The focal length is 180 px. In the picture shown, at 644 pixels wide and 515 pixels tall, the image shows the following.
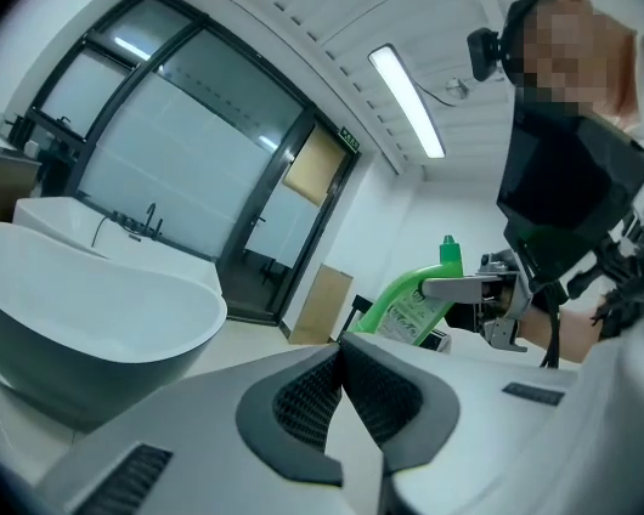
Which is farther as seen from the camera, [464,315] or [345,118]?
[345,118]

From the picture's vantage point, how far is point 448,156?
1800mm

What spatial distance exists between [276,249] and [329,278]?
0.679 meters

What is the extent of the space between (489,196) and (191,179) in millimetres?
3133

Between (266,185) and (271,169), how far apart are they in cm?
16.9

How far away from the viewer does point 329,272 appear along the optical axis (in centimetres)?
206.0

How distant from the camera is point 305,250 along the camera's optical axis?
2185 millimetres

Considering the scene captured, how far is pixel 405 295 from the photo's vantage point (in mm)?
201

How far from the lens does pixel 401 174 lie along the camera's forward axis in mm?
2411

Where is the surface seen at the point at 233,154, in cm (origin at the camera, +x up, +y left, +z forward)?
(93.8, 83.8, 149.2)

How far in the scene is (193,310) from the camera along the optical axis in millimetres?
763

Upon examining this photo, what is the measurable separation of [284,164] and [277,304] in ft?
5.164

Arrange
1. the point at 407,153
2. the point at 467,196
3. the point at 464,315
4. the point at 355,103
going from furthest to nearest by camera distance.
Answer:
the point at 407,153, the point at 467,196, the point at 355,103, the point at 464,315

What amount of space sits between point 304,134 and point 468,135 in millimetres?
1815

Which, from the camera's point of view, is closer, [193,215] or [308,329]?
[193,215]

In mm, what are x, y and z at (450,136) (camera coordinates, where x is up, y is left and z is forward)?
(1360, -1419, 1516)

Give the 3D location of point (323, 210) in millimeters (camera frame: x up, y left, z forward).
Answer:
(572, -18, 2190)

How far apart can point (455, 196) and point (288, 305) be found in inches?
98.45

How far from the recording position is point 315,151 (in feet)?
6.287

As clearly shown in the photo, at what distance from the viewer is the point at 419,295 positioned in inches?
7.79

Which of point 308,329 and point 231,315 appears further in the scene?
point 308,329

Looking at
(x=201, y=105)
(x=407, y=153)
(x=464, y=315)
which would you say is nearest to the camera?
(x=464, y=315)

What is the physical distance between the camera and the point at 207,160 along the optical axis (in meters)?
1.374
